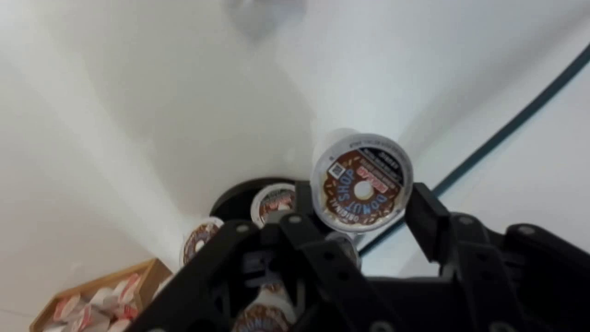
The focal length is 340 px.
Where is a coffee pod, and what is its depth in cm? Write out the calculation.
Location: (361, 181)
Edges: (310, 183), (412, 183)
Span in pixels = 412 - 310 = 102 px
Physical span ~ 4.8 cm
Distance from the camera = focal length * physical span / span in pixels = 340 * 4.8 / 102 = 16.0 cm
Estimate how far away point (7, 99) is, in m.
0.295
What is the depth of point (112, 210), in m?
0.359
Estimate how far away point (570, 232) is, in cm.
34.3
